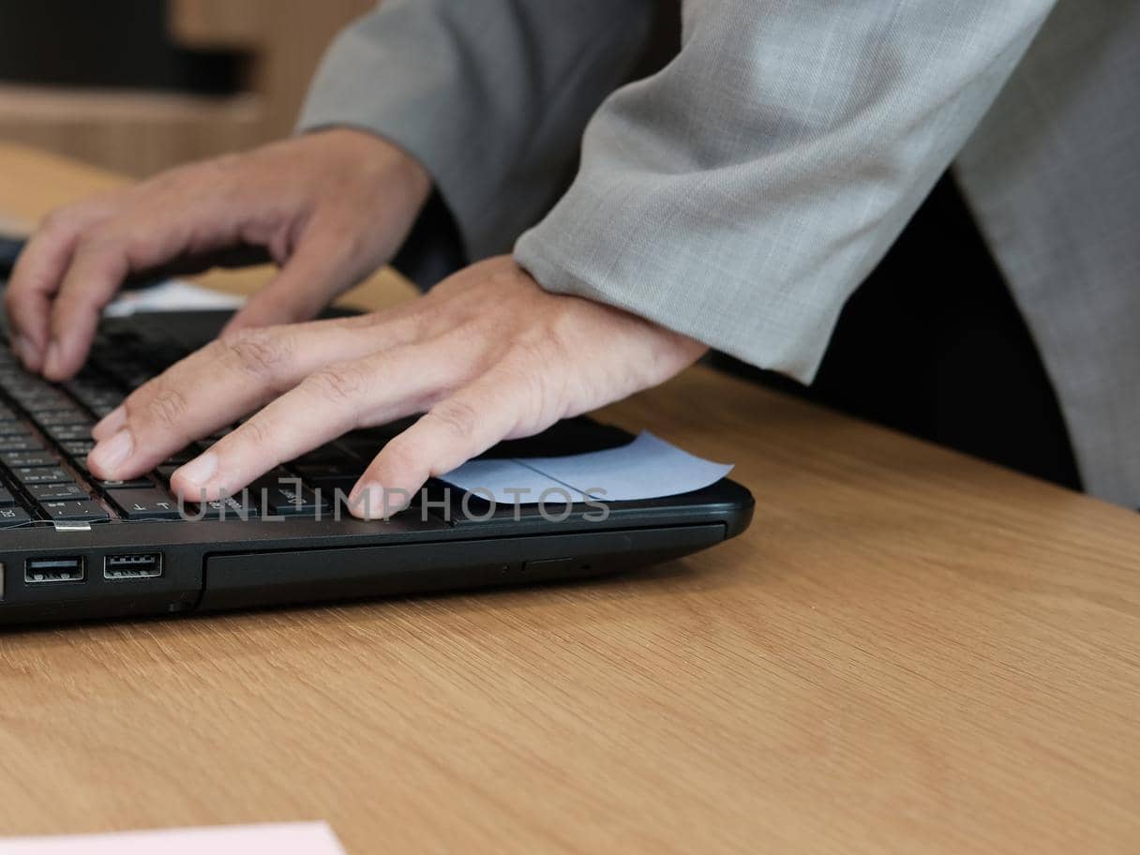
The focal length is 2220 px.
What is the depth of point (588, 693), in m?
0.529
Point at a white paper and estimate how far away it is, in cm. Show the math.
Location: (592, 475)
Endpoints: (442, 479), (732, 467)
Apparent size = √((732 − 442)² + (479 − 467)²) = 290 px
Real size ≈ 7.8 cm
Distance from the camera = focal length × real size ÷ apparent size = 2220 × 7.8 ÷ 290 = 59.7 cm
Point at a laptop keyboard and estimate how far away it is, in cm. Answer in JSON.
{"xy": [54, 430], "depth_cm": 61.5}
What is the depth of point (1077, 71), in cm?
70.1
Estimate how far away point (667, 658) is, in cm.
55.1
